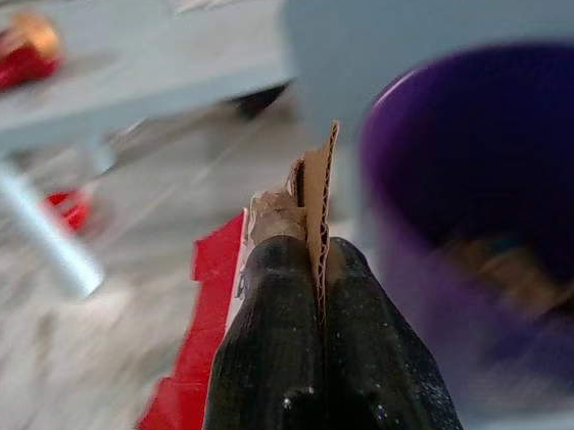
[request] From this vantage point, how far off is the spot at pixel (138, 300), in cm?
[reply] 91.8 cm
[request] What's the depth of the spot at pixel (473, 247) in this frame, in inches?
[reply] 18.1 in
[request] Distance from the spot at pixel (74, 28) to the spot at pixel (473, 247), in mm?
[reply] 841 mm
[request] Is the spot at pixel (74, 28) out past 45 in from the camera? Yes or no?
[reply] no
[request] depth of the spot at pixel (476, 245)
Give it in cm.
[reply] 46.0 cm
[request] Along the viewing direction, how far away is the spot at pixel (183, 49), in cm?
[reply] 69.9 cm
